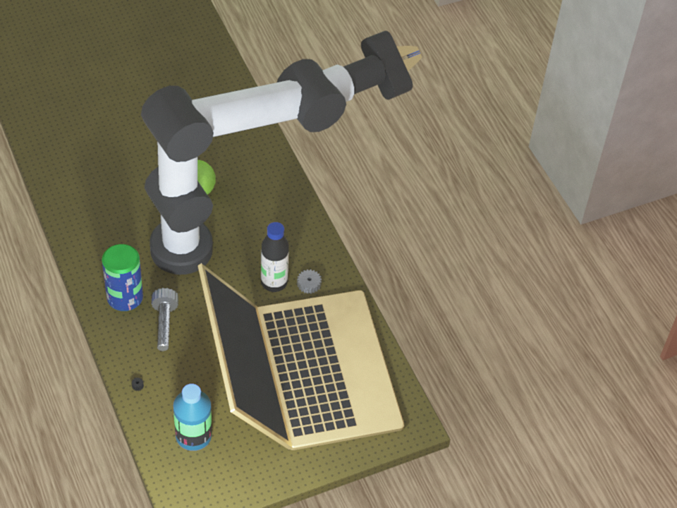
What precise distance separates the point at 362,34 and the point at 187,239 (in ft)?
6.390

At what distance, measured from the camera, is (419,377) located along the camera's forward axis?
371.6 centimetres

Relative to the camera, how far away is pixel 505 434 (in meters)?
3.627

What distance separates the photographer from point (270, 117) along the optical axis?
2.515 m

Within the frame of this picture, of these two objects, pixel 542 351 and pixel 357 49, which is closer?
pixel 542 351

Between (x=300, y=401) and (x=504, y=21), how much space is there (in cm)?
230.5

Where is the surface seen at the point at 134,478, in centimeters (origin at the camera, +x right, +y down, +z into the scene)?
(-49.1, 54.0, 349.8)

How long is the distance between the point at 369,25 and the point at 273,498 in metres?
2.356

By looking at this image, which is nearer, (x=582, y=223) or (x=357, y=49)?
(x=582, y=223)

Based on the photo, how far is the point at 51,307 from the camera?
3.792m

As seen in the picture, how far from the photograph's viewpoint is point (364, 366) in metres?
2.592

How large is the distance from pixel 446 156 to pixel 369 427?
1786 millimetres

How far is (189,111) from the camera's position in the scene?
2.434 m

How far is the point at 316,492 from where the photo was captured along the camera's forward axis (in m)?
2.467

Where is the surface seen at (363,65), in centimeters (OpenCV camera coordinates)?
(4.5, -33.6, 260.4)

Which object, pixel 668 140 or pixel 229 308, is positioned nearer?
pixel 229 308

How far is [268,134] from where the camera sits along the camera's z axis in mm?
2937

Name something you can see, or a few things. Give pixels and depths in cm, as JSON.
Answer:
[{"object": "bottle", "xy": [274, 259], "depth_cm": 261.8}]
